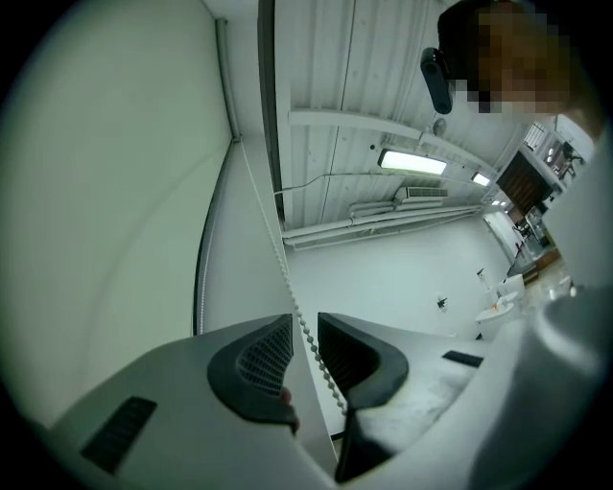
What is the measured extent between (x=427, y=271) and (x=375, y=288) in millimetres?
1120

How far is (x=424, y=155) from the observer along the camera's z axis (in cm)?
129.8

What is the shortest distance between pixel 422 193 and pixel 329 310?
2440 millimetres

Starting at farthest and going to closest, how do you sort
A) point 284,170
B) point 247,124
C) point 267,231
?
1. point 284,170
2. point 247,124
3. point 267,231

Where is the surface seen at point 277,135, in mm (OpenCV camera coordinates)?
(-238, -914, 1028)

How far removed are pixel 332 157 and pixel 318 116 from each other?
1.897 feet

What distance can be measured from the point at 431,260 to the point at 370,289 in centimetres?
146.0

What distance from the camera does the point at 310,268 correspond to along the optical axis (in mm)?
2015

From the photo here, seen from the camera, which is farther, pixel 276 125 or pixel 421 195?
pixel 421 195

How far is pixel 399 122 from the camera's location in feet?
3.501

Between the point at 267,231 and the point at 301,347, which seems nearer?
the point at 301,347

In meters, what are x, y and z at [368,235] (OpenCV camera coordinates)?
(1.031, -0.159, 2.287)

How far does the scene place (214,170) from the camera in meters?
0.491

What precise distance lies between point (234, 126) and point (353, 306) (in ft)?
7.053

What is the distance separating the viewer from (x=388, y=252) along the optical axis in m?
2.223

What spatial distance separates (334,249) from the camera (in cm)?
220.3

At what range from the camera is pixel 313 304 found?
69.07 inches

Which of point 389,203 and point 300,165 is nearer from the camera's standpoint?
point 300,165

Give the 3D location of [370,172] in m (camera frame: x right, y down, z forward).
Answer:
(0.856, -0.970, 1.720)

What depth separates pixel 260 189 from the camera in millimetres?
513

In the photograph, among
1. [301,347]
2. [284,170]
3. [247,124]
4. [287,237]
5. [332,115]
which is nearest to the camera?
[301,347]

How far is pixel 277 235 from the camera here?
40.1cm

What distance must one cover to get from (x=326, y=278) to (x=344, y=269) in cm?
30.4
